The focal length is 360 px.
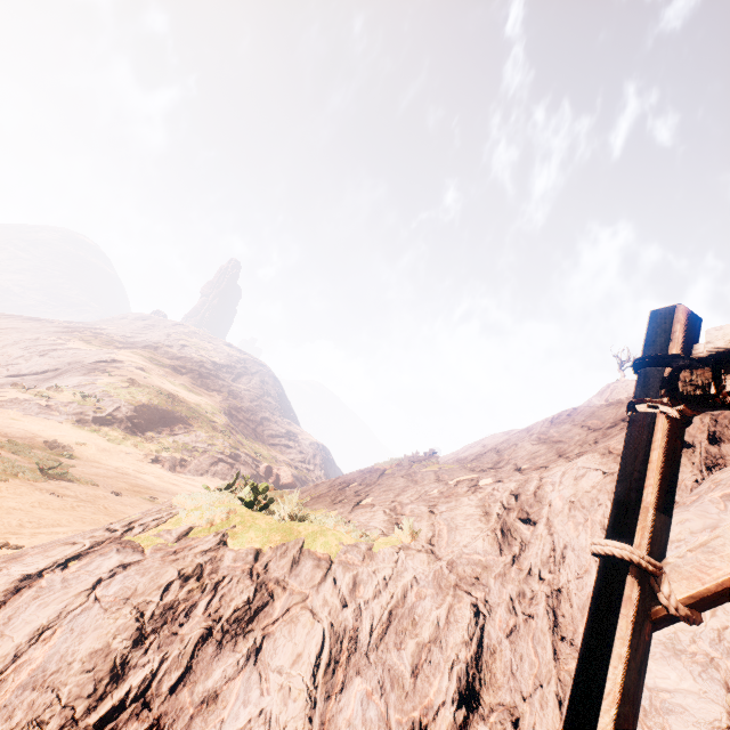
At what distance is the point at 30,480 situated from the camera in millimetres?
13297

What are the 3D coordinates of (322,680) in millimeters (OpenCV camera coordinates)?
(-395, 2909, 3367)

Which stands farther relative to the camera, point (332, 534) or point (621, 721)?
point (332, 534)

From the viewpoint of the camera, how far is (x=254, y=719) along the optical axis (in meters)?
2.98

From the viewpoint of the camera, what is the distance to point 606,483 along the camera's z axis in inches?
214

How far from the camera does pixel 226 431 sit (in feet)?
142

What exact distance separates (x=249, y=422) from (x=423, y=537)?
5734cm

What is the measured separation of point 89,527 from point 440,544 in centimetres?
1051

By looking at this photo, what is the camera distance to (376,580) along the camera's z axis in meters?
4.39

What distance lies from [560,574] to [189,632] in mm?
4290

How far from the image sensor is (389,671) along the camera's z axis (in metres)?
3.62

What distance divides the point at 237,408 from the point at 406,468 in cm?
5312

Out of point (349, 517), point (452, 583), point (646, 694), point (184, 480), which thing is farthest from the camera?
point (184, 480)

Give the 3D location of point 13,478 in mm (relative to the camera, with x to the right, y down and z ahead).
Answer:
(-12345, 3981, 12805)

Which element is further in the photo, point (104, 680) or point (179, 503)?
point (179, 503)

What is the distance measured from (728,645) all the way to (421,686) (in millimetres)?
2578

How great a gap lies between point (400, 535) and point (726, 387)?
4434 mm

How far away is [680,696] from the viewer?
105 inches

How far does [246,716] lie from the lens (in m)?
2.98

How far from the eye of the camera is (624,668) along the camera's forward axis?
1.87 metres

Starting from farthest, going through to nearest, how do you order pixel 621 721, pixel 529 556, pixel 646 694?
pixel 529 556 → pixel 646 694 → pixel 621 721

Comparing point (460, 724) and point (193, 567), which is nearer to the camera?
point (460, 724)

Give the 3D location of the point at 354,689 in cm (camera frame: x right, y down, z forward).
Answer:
(-10, 302, 340)
